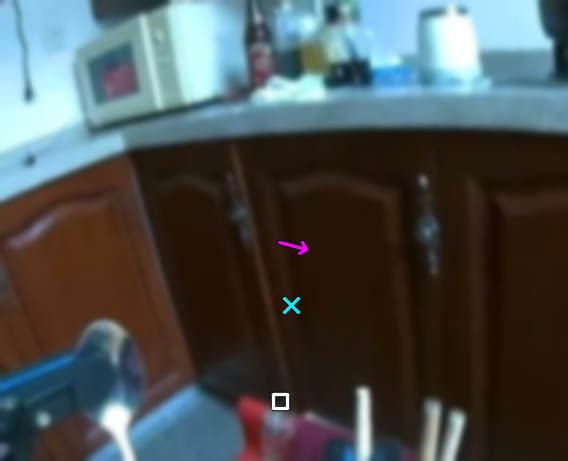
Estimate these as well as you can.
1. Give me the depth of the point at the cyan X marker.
The depth is 1006 millimeters.
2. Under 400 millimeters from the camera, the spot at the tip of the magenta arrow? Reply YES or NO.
NO
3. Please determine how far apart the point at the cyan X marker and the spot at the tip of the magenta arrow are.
approx 147 millimeters
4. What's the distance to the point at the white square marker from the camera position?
Maybe 1167 millimeters.
